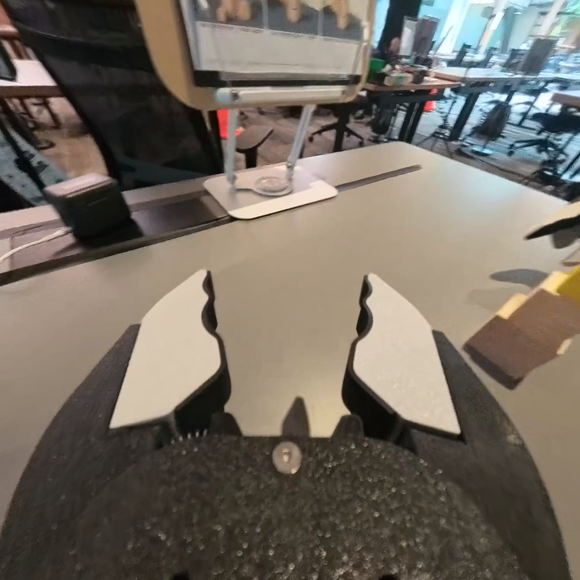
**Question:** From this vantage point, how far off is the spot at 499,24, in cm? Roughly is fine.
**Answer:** 323 cm

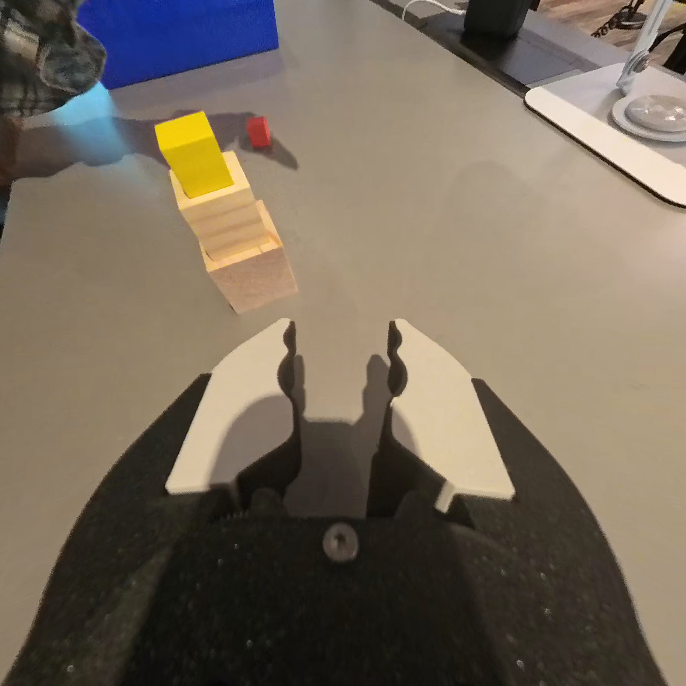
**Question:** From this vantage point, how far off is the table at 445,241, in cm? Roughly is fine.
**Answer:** 24 cm

